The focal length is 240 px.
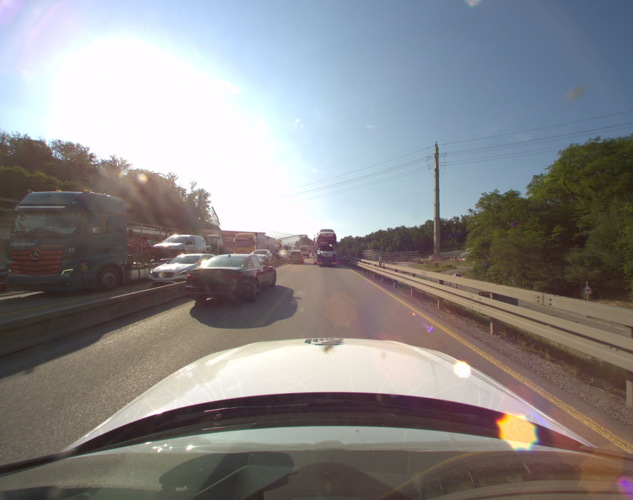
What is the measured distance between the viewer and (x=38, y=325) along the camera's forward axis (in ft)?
13.0

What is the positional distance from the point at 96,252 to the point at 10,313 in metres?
3.28

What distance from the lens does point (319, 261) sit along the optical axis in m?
23.4

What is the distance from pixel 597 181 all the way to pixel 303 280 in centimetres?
5725

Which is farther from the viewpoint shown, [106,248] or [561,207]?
[561,207]

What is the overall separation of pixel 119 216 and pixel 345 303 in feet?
32.8

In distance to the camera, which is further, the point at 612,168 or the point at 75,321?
the point at 612,168

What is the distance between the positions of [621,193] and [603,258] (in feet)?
42.4

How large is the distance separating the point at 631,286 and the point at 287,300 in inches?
1703

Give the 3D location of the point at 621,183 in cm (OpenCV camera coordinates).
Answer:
(4473, -951, 3529)

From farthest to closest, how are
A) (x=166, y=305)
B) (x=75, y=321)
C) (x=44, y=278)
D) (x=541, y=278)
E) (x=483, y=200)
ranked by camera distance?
(x=483, y=200), (x=541, y=278), (x=44, y=278), (x=166, y=305), (x=75, y=321)

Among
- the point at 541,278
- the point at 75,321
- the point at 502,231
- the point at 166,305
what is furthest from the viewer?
the point at 502,231

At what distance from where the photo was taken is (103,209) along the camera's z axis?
9.14 m

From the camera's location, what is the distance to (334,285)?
10.5 metres

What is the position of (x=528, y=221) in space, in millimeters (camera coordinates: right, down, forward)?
(47206, -6136, 53764)

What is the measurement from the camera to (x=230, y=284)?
18.7 ft

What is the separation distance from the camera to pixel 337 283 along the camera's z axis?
1101 centimetres

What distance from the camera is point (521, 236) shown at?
42.1 metres

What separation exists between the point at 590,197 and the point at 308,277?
198 feet

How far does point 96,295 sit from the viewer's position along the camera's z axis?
8341mm

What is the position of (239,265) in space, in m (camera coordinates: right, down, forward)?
(-2.25, 0.47, 6.56)

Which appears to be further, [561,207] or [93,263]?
[561,207]

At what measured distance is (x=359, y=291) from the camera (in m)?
8.67
